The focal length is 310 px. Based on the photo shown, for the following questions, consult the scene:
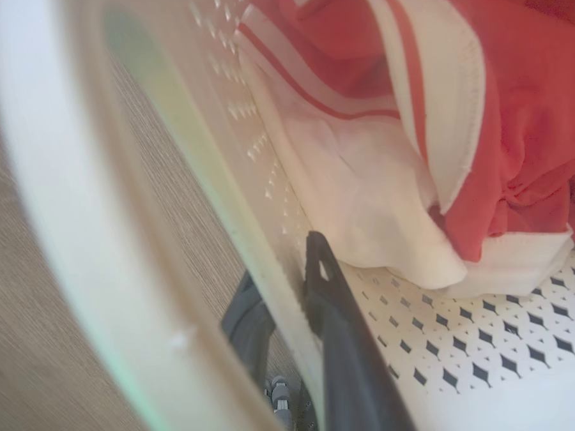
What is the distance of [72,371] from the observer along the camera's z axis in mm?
273

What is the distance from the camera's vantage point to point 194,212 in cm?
22.9

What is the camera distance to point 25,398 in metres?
0.282

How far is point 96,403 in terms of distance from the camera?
286mm

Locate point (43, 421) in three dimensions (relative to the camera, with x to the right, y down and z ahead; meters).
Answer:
(-0.223, 0.189, 0.292)

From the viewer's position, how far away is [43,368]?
27.0 centimetres

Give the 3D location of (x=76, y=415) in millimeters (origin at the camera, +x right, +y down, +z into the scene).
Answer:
(-191, 182, 291)

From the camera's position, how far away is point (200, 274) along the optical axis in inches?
9.82

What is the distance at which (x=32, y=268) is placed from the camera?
238 mm

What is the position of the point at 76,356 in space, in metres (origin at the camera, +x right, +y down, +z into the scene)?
(-0.175, 0.117, 0.267)

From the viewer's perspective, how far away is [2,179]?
21.6 cm

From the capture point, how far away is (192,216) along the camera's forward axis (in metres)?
0.230
